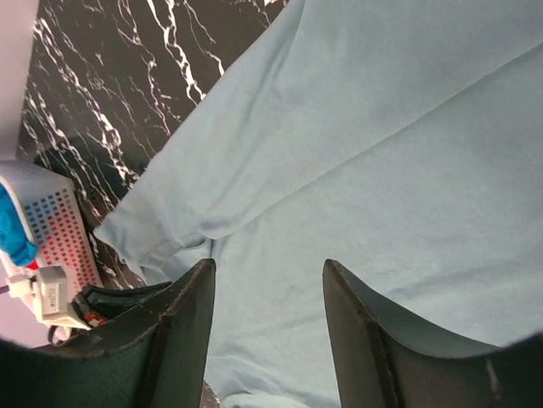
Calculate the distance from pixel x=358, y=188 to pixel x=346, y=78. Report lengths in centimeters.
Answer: Around 8.4cm, point to point.
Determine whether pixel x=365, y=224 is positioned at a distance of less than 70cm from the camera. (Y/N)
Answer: Y
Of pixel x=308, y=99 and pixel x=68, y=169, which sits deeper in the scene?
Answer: The farther one is pixel x=68, y=169.
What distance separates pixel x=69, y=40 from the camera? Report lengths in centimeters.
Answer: I'd estimate 49.7cm.
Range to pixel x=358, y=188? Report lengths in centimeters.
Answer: Looks like 30.2cm.
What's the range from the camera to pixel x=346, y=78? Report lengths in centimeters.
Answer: The camera is 27.5cm from pixel x=346, y=78.
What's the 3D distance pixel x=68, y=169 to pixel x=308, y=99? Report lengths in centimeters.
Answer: Best guess: 52.5cm.
